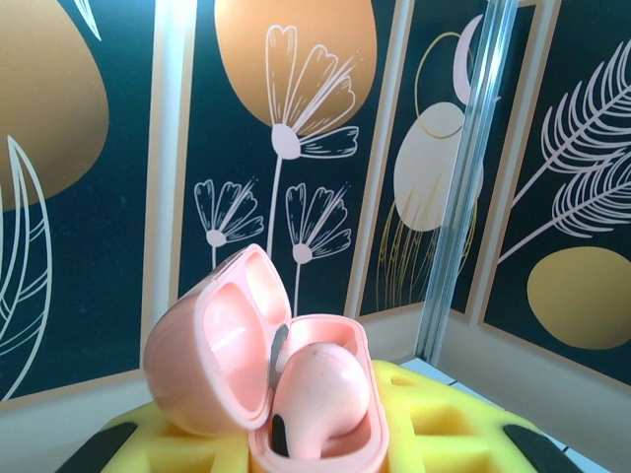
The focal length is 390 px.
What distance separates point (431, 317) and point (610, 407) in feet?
1.12

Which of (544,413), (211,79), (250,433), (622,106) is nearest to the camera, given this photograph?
(250,433)

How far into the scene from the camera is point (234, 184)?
499 millimetres

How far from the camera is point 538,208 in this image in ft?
2.34

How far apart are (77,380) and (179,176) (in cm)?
26.0

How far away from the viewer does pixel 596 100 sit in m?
0.64

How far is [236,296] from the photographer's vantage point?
0.08m

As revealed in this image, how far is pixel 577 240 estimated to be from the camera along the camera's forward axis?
0.67 meters

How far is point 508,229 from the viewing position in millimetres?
758

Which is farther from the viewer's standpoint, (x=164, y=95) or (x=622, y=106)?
(x=622, y=106)

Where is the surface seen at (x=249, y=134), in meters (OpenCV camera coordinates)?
(-0.081, -0.132, 0.495)

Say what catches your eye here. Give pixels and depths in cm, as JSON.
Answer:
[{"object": "salmon charging case", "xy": [297, 374], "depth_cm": 6.2}]

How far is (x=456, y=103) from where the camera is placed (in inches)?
29.68

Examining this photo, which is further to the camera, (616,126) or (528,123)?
(528,123)

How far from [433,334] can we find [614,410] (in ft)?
1.10

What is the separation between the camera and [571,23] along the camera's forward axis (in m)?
0.66

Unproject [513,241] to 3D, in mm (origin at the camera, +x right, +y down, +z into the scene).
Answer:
(387, 6, 752)

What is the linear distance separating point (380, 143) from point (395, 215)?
0.14 metres
